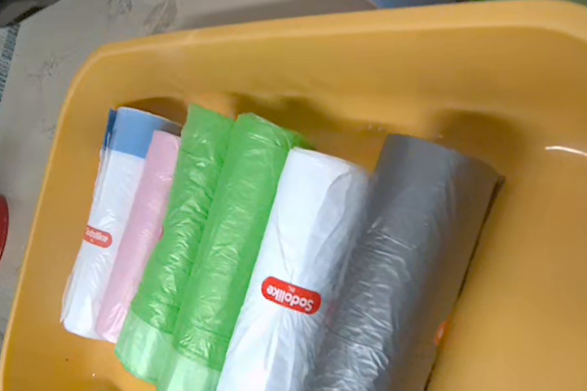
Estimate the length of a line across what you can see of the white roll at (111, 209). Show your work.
True span ≈ 14.5 cm
Edge pixels: (67, 329), (147, 113)
Apparent span = √((147 − 67)² + (329 − 113)²) = 230 px
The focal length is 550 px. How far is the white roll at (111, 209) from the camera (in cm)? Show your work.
Distance = focal length × true span ÷ apparent span = 550 × 14.5 ÷ 230 = 34.7 cm
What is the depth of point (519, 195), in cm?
22.6
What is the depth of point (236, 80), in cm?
31.5
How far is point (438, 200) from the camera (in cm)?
21.1
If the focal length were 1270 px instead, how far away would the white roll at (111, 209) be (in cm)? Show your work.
Distance = focal length × true span ÷ apparent span = 1270 × 14.5 ÷ 230 = 80.1 cm
